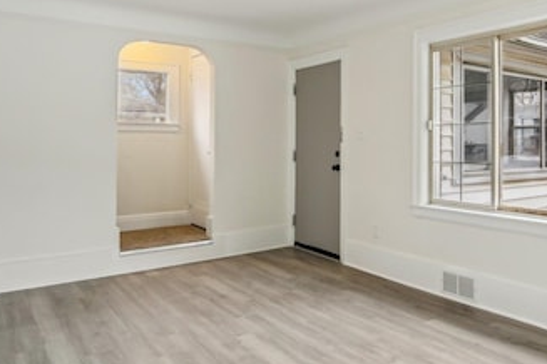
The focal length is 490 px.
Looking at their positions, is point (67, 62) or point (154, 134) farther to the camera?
point (154, 134)

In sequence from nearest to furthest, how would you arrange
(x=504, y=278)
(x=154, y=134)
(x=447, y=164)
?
(x=504, y=278), (x=447, y=164), (x=154, y=134)

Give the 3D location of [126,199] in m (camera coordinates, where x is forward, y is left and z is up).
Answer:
(6.71, 1.76, -0.18)

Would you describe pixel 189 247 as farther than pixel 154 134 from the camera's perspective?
No

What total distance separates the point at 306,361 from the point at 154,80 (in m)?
4.84

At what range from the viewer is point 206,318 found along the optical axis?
3684 millimetres

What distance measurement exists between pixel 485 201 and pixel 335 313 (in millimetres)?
1467

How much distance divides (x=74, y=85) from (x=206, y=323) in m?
2.46

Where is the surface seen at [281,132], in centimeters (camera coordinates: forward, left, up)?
(570, -13, 58)

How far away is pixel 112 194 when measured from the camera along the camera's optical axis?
4893 mm

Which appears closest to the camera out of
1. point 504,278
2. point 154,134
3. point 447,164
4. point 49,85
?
point 504,278

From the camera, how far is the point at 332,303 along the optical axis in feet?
12.4

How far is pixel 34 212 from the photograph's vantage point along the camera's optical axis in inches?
182

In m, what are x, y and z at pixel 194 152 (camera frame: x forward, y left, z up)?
(6.88, 0.99, 0.42)

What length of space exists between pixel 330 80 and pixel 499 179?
2.21 m

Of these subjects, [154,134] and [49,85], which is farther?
[154,134]

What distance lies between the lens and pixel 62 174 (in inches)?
185

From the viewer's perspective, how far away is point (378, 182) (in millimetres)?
4410

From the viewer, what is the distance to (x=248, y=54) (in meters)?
5.40

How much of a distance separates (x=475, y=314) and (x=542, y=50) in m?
2.37

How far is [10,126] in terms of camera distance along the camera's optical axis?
14.8 ft

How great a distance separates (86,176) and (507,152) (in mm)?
3675

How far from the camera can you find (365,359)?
282cm
